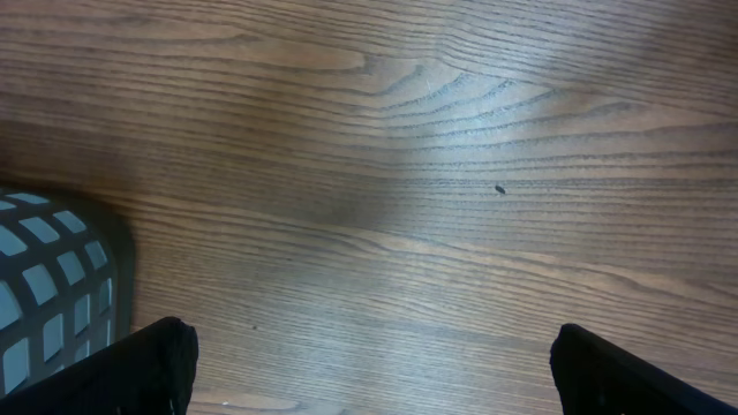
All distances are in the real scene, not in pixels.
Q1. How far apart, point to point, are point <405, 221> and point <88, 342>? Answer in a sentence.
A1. The 3D distance between point <405, 221> and point <88, 342> comes to 0.219 metres.

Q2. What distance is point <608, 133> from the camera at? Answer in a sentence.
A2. Point <608, 133> has a depth from the camera of 0.262 metres.

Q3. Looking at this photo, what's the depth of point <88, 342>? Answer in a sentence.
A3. The estimated depth of point <88, 342> from the camera is 0.229 metres.

